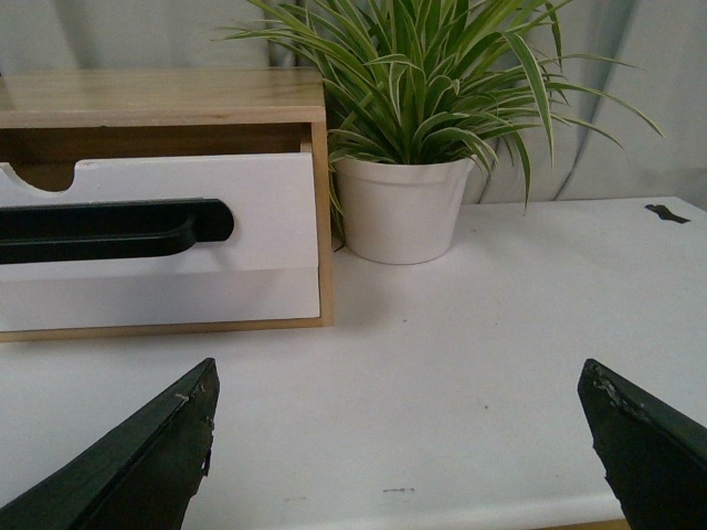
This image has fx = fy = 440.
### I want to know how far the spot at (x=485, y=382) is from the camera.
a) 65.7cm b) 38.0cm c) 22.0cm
b

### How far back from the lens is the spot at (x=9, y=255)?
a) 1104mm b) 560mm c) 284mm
c

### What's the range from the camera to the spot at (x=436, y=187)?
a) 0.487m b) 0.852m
a

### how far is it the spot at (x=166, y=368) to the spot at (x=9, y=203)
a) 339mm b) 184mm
b

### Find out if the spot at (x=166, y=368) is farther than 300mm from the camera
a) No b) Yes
b

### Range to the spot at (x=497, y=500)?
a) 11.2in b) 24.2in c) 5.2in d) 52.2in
a

